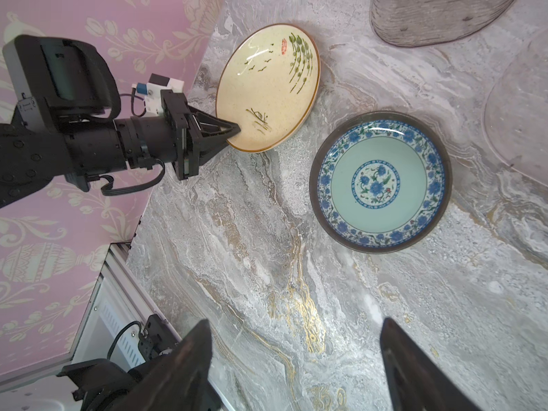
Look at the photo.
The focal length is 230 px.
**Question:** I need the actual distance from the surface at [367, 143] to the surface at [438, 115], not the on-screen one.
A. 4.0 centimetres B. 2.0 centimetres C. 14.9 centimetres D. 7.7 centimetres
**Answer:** D

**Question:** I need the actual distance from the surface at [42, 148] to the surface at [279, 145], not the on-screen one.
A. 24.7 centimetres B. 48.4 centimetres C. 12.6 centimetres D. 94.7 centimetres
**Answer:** A

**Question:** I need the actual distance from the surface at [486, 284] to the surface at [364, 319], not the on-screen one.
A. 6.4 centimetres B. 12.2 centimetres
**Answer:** B

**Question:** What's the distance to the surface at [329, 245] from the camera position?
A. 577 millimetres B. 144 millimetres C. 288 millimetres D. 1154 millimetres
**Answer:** C

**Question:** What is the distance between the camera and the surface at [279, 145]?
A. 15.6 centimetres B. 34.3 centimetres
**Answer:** B

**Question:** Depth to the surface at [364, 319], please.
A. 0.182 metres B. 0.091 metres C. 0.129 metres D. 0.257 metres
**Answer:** D

